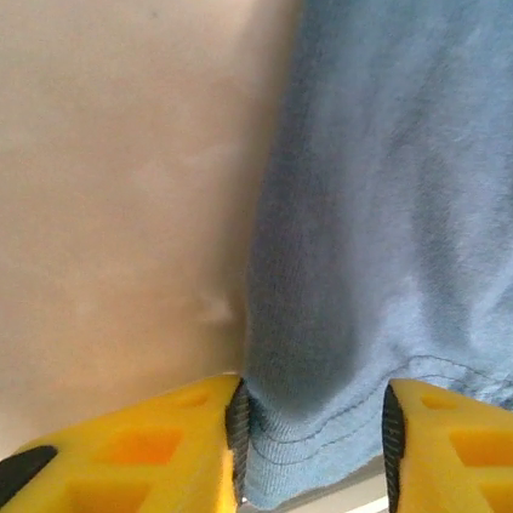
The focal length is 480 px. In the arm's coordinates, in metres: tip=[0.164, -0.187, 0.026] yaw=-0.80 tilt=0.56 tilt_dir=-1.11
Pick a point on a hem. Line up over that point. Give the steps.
Hem: at (318, 442)
Going straight down, the gripper lands at: (309, 390)
Error right in the picture ≈ 0.003 m
Error up in the picture ≈ -0.024 m
Picture right, in the arm's axes = (cos(yaw), sin(yaw)) = (cos(-0.80), sin(-0.80)) = (0.697, -0.717)
Picture up, in the arm's axes = (-sin(yaw), cos(yaw)) = (0.717, 0.697)
Move = error right × picture right + error up × picture up = 0.003 × (0.697, -0.717) + (-0.024) × (0.717, 0.697) = (-0.015, -0.019) m
Target = tip + move = (0.164, -0.187) + (-0.015, -0.019) = (0.149, -0.206) m
Length of the move = √((-0.015)² + (-0.019)²) = 0.024 m
Lined up before moving (within 0.02 m)? 0.024 ≥ 0.02, so no
